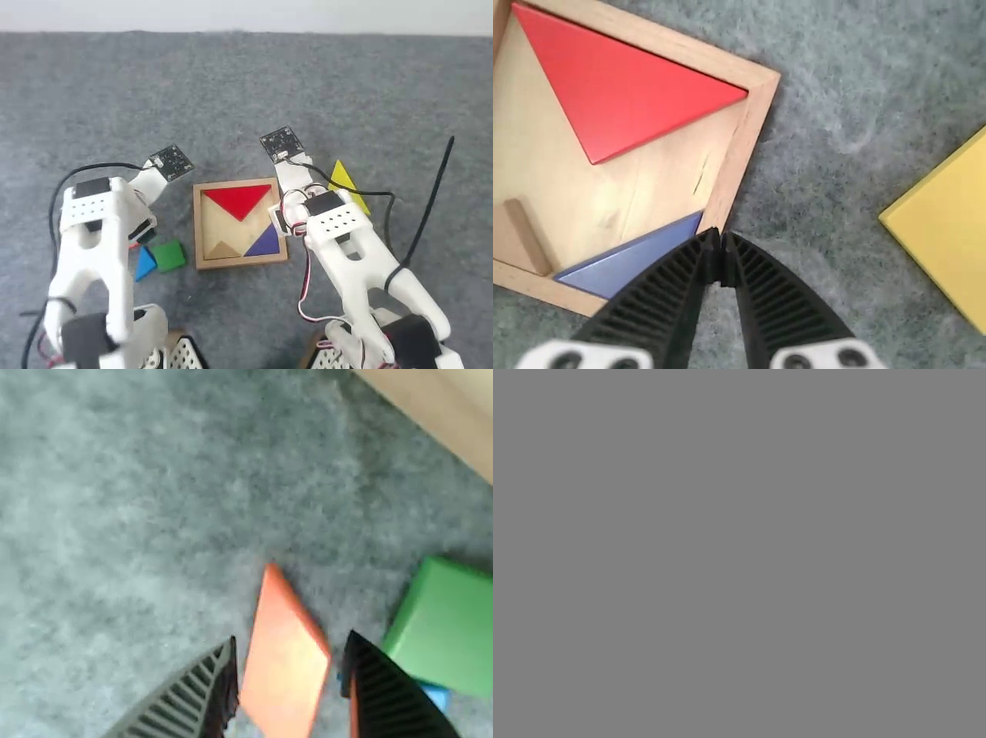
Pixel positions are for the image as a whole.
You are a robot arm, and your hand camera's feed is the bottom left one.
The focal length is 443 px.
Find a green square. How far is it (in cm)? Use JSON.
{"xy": [463, 627], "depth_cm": 13.6}
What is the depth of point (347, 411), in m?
0.124
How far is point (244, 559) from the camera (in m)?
0.141
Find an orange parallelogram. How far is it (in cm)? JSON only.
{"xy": [284, 665], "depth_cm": 14.8}
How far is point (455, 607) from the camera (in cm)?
13.4
